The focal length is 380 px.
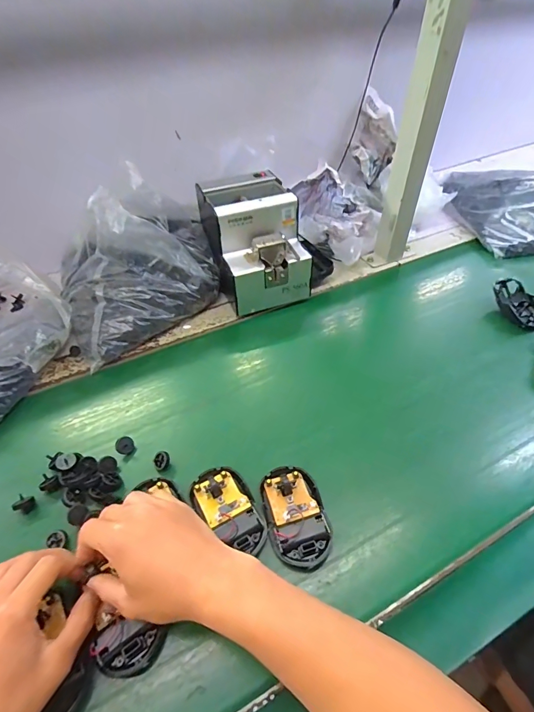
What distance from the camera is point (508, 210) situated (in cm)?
70.8

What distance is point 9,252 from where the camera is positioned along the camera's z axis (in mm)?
685

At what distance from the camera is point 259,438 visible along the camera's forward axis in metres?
0.50

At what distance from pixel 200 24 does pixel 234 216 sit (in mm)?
370

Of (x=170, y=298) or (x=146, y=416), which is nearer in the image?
(x=146, y=416)

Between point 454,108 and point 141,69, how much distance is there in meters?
1.24

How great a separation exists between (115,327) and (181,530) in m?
0.32

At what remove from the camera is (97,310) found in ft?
1.71

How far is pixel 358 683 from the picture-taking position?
0.784 ft

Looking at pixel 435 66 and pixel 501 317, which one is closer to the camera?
pixel 435 66

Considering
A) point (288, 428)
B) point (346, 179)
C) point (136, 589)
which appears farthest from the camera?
point (346, 179)

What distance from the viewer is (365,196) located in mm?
794

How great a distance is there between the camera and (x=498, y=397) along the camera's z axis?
486 millimetres

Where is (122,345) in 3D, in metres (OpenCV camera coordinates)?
(-0.202, -0.015, 0.526)

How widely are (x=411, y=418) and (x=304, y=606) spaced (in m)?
0.31

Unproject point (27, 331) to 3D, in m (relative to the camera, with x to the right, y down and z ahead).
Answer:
(-0.319, -0.032, 0.502)

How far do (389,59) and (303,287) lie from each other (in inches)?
19.59

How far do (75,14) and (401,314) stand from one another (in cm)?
62.1

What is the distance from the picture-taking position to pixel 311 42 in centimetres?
70.2

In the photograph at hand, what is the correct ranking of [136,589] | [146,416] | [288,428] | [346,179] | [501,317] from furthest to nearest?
1. [346,179]
2. [501,317]
3. [288,428]
4. [146,416]
5. [136,589]

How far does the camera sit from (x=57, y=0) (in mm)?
464

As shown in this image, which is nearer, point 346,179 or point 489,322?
point 489,322

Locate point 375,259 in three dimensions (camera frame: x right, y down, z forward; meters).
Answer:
(0.198, -0.177, 0.688)
